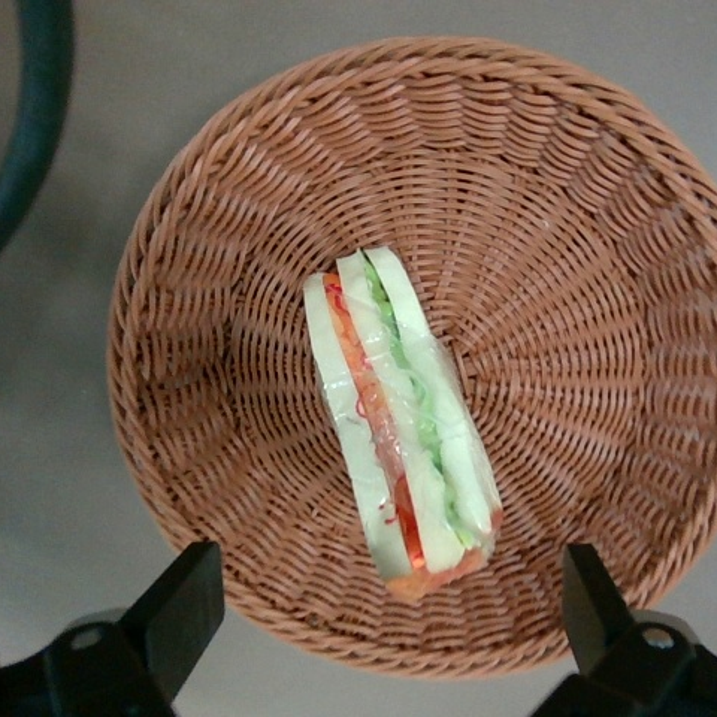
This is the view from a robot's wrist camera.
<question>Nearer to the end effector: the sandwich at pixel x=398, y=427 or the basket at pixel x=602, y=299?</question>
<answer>The sandwich.</answer>
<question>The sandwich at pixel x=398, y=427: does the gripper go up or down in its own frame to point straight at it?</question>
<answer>Up.</answer>
